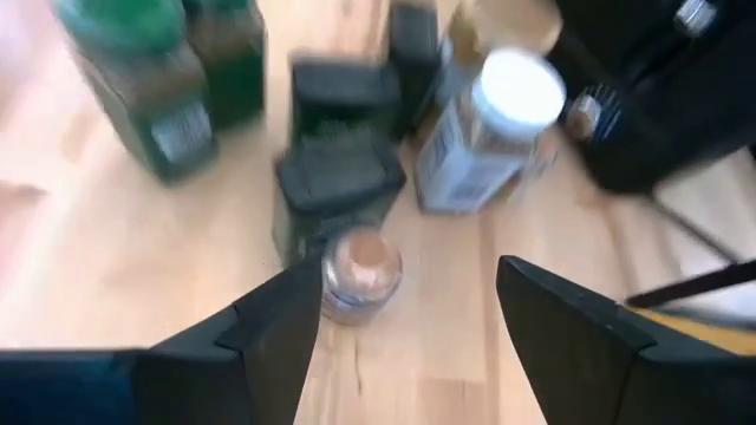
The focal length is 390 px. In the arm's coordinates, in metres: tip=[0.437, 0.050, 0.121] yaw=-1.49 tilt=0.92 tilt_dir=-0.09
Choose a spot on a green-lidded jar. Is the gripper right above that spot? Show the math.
Green-lidded jar: at (139, 64)
Where the gripper would land: (347, 356)
Offset right in the picture ≈ -0.107 m
Offset up in the picture ≈ 0.095 m
Picture right, in the arm's axes = (cos(yaw), sin(yaw)) = (cos(-1.49), sin(-1.49)) = (0.081, -0.997)
Picture up, in the arm's axes = (-sin(yaw), cos(yaw)) = (0.997, 0.081)
Move = offset right · picture right + offset up · picture up = -0.107 · (0.081, -0.997) + 0.095 · (0.997, 0.081) = (0.086, 0.114) m
Goal = tip + move = (0.437, 0.050) + (0.086, 0.114) = (0.523, 0.164) m
Length of the move = √(0.086² + 0.114²) = 0.143 m
Lined up (within 0.02 m)? 0.143 ≥ 0.02, so no
